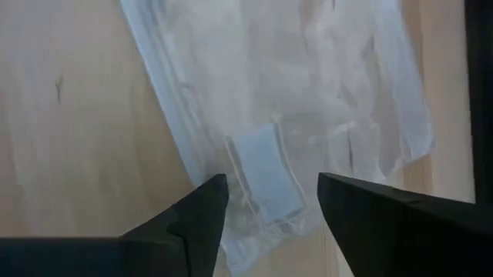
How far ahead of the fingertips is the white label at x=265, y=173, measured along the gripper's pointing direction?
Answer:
0.4in along the approach axis.
